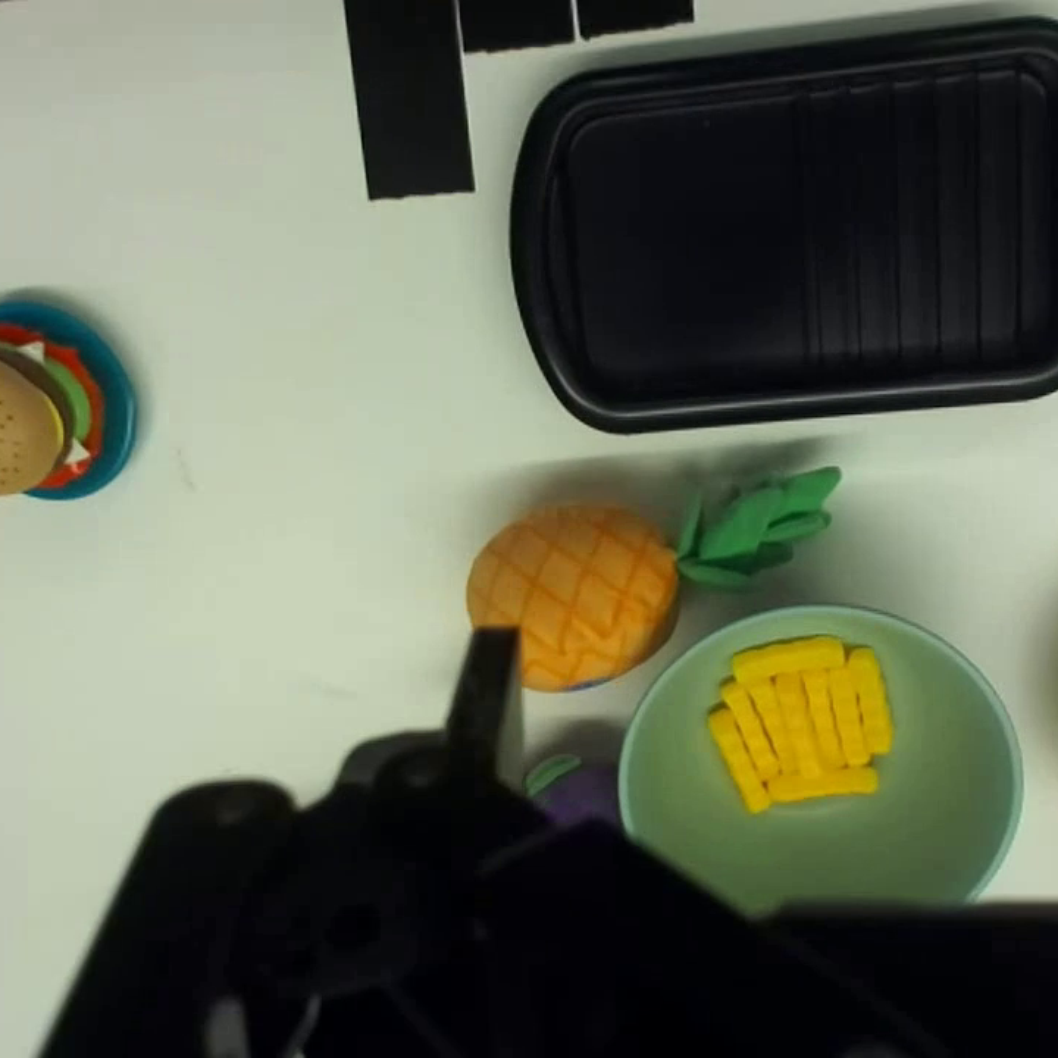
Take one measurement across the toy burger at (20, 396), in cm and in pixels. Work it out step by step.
True size ≈ 9.2 cm
Edge pixels: (15, 492), (25, 303)
Size in the image = √((25 - 15)² + (492 - 303)²) = 189 px
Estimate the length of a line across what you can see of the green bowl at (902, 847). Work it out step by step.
True size ≈ 16.7 cm
Edge pixels: (621, 770), (1015, 746)
Size in the image = √((1015 - 621)² + (770 - 746)²) = 395 px
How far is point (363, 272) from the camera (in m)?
0.501
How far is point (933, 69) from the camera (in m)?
0.443
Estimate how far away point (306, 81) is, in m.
0.483
